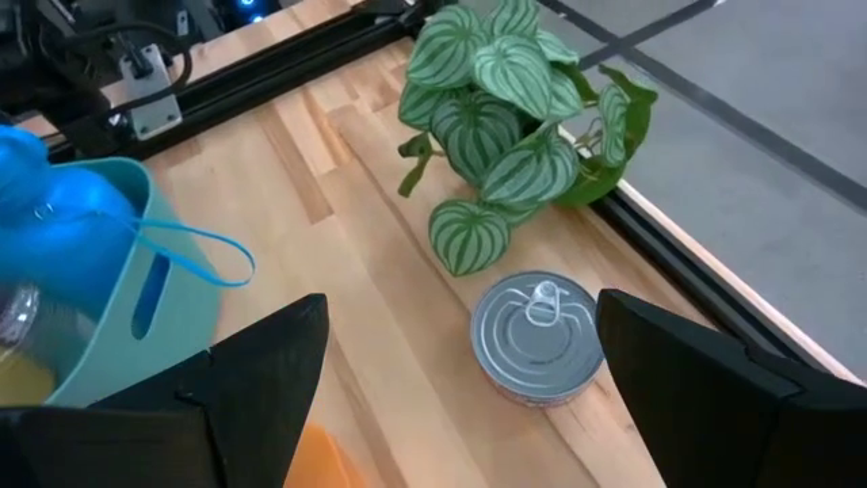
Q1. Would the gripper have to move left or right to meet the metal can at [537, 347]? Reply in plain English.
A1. The side of the gripper that the metal can at [537, 347] is on is the right.

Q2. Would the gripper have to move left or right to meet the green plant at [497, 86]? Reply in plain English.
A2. The side of the gripper that the green plant at [497, 86] is on is the right.

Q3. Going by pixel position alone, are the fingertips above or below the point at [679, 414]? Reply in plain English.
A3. The fingertips appear above the point at [679, 414] in the image.

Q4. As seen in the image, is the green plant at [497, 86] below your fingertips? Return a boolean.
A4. False.

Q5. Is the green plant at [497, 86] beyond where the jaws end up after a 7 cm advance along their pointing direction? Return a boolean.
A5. true

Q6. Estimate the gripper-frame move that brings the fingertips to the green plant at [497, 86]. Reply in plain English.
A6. In the end effector's own frame, reaching the green plant at [497, 86] takes a move of 29 mm right, 50 mm up and 182 mm forward.

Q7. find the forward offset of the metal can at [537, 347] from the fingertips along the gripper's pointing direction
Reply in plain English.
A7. The forward distance from the fingertips along the tool axis to the metal can at [537, 347] is 142 mm.

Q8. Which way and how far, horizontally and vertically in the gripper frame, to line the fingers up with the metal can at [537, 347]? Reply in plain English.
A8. The sideways and vertical offset from the gripper's axis to the metal can at [537, 347] is 56 mm right and 106 mm down.

